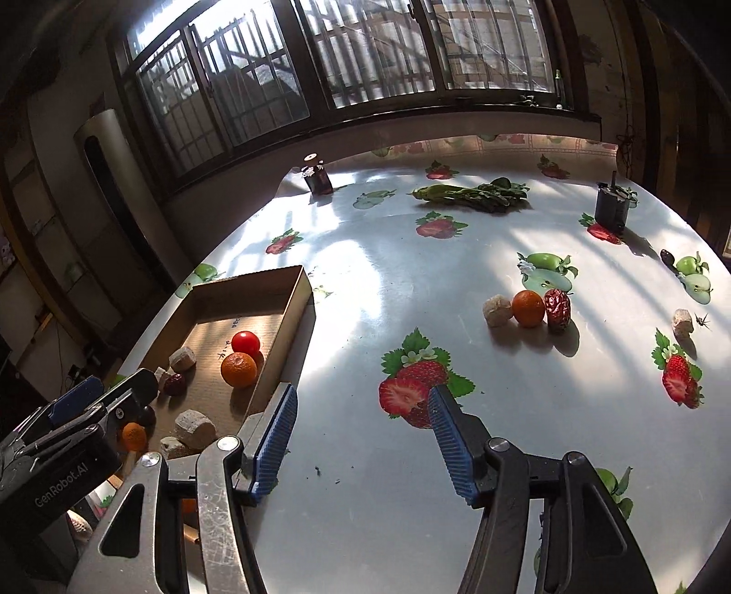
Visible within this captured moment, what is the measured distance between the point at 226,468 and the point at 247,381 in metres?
0.193

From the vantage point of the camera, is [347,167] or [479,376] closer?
[479,376]

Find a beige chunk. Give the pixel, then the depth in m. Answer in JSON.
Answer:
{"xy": [498, 311], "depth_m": 0.220}

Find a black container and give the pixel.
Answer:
(610, 208)

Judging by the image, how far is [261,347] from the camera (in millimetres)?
292

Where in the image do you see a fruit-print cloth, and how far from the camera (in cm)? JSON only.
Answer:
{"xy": [389, 283], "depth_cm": 31.6}

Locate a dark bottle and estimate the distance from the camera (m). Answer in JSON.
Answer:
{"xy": [318, 178], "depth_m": 0.625}

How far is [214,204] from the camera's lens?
5.037ft

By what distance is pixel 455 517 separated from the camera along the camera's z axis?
0.447 feet

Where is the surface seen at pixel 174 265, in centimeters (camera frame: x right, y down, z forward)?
(-133.4, -36.0, 165.9)

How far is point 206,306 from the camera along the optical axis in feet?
1.267

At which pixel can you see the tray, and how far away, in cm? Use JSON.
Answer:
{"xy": [293, 315], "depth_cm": 28.6}

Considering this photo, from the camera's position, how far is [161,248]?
5.058ft

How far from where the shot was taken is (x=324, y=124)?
120.9 centimetres

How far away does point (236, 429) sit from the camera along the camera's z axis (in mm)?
222

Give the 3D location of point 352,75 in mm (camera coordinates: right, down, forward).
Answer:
(-46, -1196, 1014)

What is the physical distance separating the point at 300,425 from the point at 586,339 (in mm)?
264

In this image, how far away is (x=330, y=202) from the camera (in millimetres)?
568

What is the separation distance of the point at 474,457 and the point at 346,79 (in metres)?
1.565

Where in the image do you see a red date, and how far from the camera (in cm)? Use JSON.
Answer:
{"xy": [558, 309], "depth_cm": 20.0}

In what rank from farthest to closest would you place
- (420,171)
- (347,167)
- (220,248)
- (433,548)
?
(347,167) > (420,171) > (220,248) > (433,548)

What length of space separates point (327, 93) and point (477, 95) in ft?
2.445

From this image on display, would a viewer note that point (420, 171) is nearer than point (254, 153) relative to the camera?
Yes
